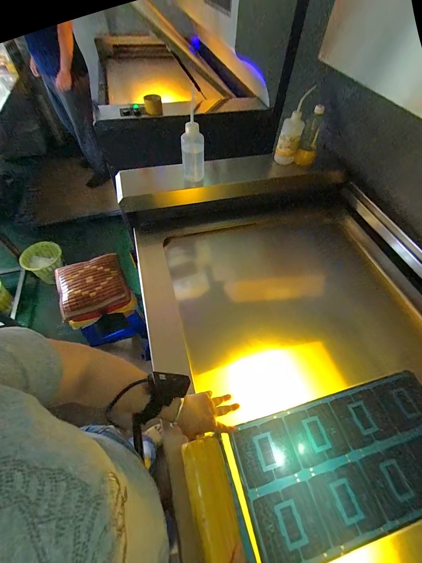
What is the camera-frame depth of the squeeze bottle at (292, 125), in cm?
90.0
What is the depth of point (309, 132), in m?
0.88
